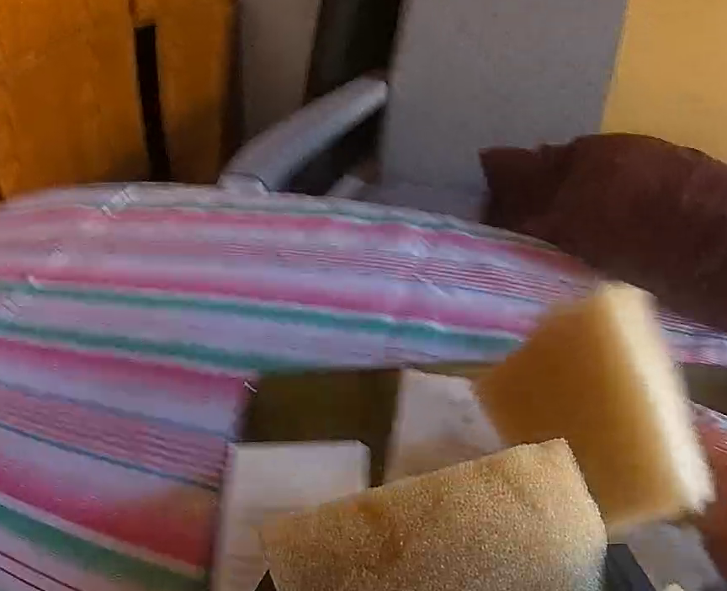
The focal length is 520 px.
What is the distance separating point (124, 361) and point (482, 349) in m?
0.23

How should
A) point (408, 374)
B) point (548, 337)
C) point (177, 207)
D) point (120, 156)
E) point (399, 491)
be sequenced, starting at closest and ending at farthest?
1. point (399, 491)
2. point (548, 337)
3. point (408, 374)
4. point (177, 207)
5. point (120, 156)

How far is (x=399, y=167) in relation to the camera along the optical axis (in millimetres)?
967

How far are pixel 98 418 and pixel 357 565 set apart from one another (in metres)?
0.24

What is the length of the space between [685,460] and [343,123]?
2.401ft

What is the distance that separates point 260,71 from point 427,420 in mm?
1291

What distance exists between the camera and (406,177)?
3.176 feet

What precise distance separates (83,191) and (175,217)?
0.18 m

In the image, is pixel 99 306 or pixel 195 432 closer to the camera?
pixel 195 432

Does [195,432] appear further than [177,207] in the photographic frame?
No

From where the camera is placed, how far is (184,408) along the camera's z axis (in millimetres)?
274

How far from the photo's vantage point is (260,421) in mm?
210

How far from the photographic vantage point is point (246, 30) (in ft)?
4.00

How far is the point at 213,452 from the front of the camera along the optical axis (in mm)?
250

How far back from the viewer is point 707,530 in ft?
0.46

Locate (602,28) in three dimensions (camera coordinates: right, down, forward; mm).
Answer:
(368, -480, 736)

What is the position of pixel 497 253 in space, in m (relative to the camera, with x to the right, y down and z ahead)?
(0.101, -0.034, 0.390)

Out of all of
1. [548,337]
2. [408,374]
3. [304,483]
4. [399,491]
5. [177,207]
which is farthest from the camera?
[177,207]

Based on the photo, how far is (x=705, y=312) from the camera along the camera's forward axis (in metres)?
0.32

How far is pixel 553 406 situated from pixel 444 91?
84.0 cm

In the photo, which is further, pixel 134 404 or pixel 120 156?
pixel 120 156

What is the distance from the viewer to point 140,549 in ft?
0.67

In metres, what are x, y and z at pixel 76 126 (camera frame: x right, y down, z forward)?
(-0.533, -0.337, 0.824)
